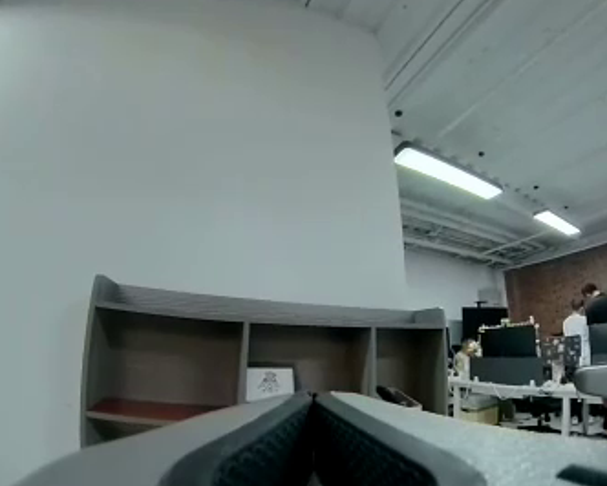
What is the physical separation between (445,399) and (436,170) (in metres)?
1.70

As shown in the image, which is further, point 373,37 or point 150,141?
point 373,37

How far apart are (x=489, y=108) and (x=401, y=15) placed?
1.06 m

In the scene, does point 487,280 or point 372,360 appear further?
point 487,280

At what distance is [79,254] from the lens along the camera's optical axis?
1.852 ft

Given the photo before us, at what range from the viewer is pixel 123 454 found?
0.182 ft

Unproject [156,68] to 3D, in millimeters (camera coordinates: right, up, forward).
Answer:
(-496, 600, 796)

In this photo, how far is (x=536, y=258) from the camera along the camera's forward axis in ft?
14.00

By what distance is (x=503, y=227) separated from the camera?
145.11 inches

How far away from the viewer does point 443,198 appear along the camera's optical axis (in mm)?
3080

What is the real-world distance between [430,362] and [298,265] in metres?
0.48

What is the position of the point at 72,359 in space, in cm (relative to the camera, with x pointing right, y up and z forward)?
(-53.2, -25.8, 49.0)

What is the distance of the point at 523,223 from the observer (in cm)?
353.7

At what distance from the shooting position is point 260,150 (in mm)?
838

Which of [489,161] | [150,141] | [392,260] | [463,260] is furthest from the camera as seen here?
[463,260]

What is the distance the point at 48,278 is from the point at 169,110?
22.98 inches

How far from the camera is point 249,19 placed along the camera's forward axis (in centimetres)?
103.7

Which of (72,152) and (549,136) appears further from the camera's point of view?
(549,136)

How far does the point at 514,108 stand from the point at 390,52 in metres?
1.14

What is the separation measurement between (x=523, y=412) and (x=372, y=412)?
356.8 centimetres

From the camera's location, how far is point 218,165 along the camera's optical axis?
2.526 ft

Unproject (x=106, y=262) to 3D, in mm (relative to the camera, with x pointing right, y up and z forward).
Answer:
(-476, -41, 586)

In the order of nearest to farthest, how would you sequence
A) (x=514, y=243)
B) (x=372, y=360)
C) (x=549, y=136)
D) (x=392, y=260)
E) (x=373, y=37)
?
(x=372, y=360)
(x=392, y=260)
(x=373, y=37)
(x=549, y=136)
(x=514, y=243)
